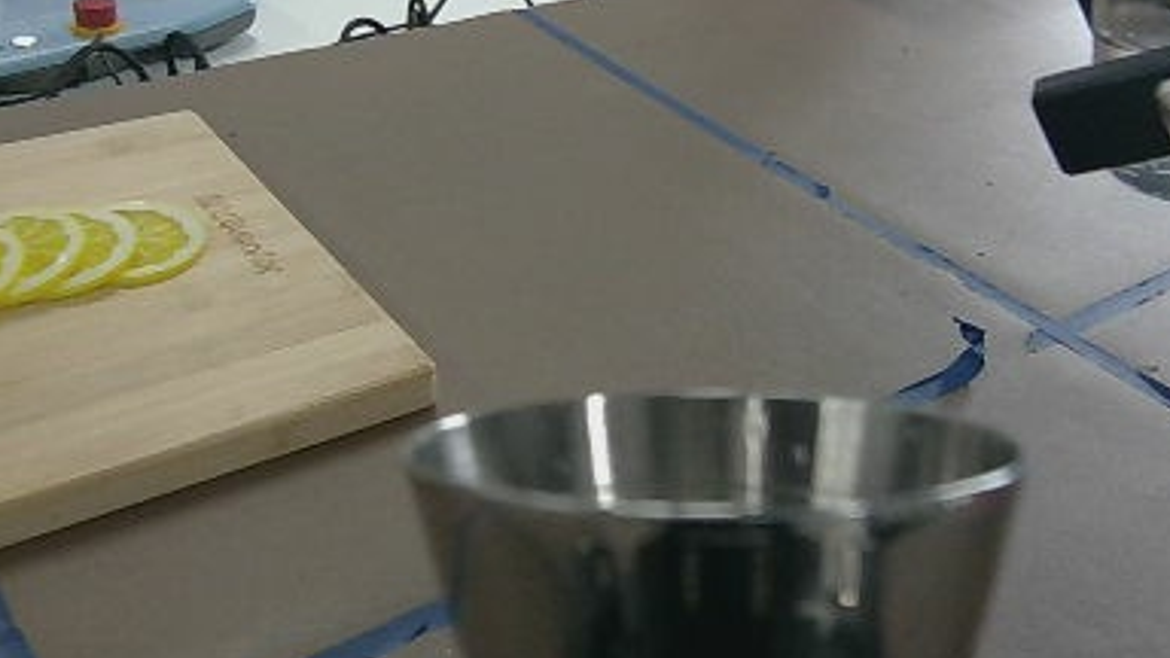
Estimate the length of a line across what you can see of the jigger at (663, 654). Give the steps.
True size: about 3.9 cm
Edges: (464, 654), (970, 654)
Apparent size = 970 - 464 = 506 px
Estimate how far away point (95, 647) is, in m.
0.40
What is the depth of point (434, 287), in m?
0.57
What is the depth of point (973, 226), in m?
0.65
